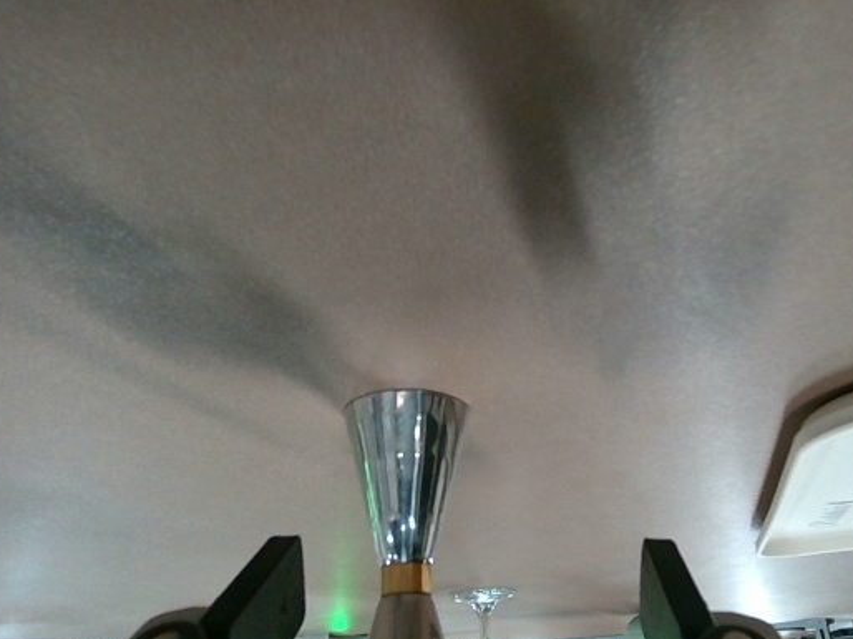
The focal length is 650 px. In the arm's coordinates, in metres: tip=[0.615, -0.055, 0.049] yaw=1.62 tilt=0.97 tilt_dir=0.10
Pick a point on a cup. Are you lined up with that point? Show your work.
Cup: at (405, 473)
Spot straight below the gripper: (461, 386)
Gap right in the picture ~ -0.019 m
Gap up in the picture ~ -0.015 m
Picture right, in the arm's axes = (cos(yaw), sin(yaw)) = (cos(1.62), sin(1.62)) = (-0.049, 0.999)
Picture up, in the arm's axes = (-sin(yaw), cos(yaw)) = (-0.999, -0.049)
Move = gap right * picture right + gap up * picture up = -0.019 * (-0.049, 0.999) + (-0.015) * (-0.999, -0.049) = (0.016, -0.018) m
New position = tip + move = (0.615, -0.055) + (0.016, -0.018) = (0.631, -0.073) m
Length of the move = sqrt(0.016**2 + (-0.018)**2) = 0.024 m
Lined up (within 0.02 m)? 0.024 >= 0.02, so no
